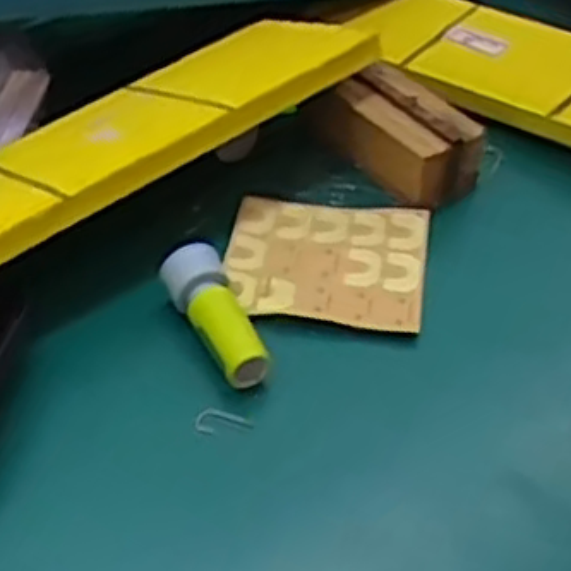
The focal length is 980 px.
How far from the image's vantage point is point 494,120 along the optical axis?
1.651 feet

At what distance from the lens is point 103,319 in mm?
404

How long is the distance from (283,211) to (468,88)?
0.123 m

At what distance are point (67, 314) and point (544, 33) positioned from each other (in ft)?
0.967

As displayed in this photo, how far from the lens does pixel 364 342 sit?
15.38 inches

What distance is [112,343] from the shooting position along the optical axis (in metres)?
0.395

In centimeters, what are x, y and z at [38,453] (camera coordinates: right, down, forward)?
(-9.0, 6.1, 35.1)

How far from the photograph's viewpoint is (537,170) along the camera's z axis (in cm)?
48.3

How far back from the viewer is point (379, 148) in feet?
1.494

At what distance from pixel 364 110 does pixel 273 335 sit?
13.0 cm

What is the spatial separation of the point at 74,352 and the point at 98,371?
14mm

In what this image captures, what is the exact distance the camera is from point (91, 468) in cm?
35.2

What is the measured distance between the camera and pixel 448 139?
44.1 cm

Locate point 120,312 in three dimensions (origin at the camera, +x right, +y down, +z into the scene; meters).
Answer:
(-0.068, 0.012, 0.406)

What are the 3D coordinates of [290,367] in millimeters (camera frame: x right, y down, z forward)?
(2, 32, 384)

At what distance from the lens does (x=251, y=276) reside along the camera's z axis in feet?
1.359
